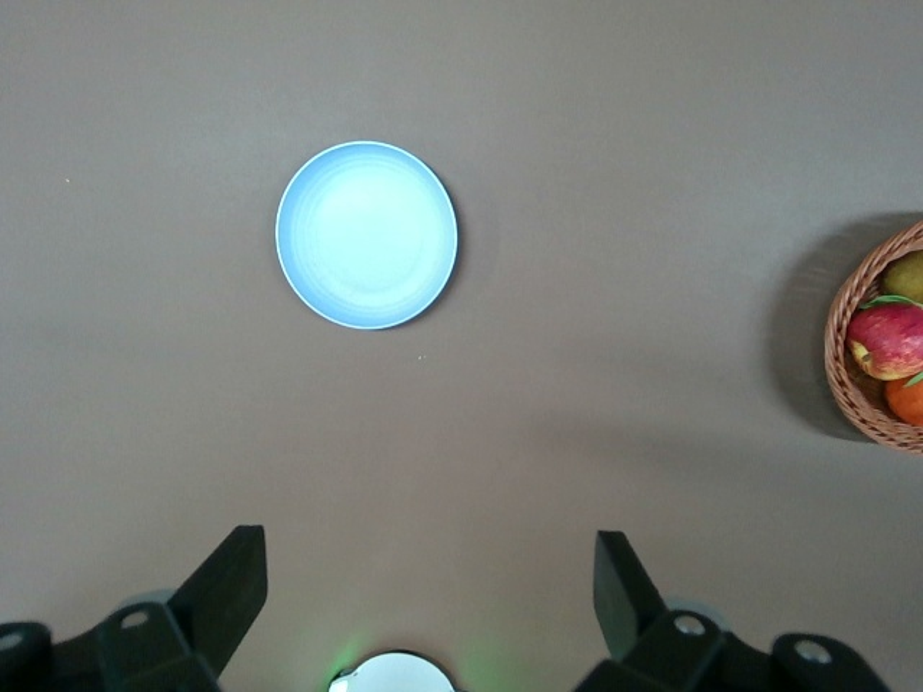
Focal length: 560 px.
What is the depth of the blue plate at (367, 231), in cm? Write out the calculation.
Physical size ≈ 19.8 cm
Edges: (366, 142), (366, 327)
Apparent size = 327 − 142 = 185 px
Distance = focal length × physical size ÷ apparent size = 560 × 19.8 ÷ 185 = 59.9 cm
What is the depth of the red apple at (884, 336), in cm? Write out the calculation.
Physical size ≈ 7.2 cm
Edges: (884, 303), (884, 379)
Apparent size = 379 − 303 = 76 px
Distance = focal length × physical size ÷ apparent size = 560 × 7.2 ÷ 76 = 53.1 cm
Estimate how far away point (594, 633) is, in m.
0.694
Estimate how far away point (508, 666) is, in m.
0.712
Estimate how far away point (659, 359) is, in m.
0.626
